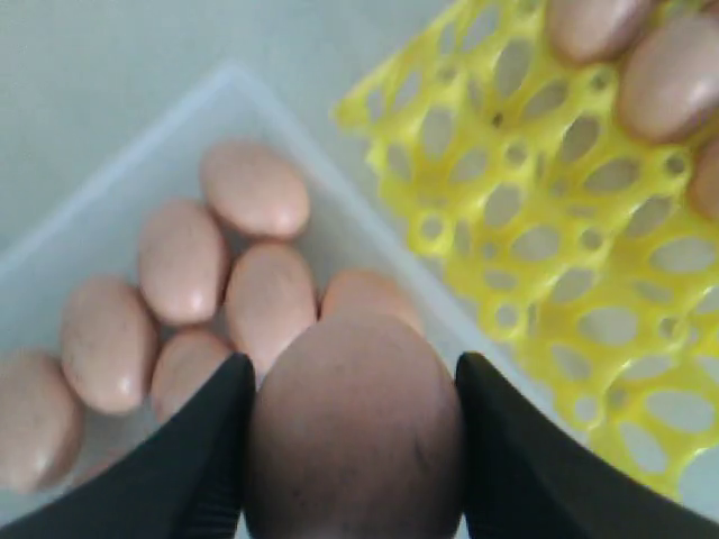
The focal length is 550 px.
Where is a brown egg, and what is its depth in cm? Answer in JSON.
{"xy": [108, 331], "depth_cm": 23.4}
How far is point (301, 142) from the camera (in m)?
0.292
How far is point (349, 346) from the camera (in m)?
0.095
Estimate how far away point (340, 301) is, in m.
0.238
